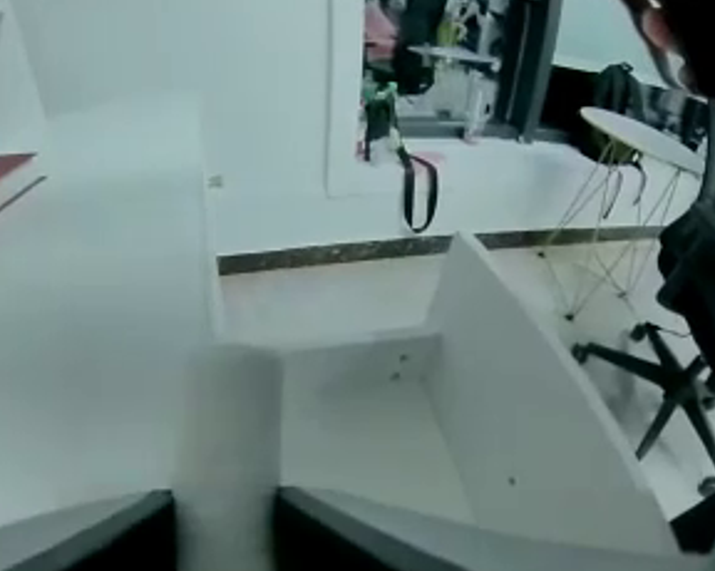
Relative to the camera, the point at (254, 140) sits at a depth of 1105 mm.
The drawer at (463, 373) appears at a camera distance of 384 mm.
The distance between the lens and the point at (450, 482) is 375 mm.
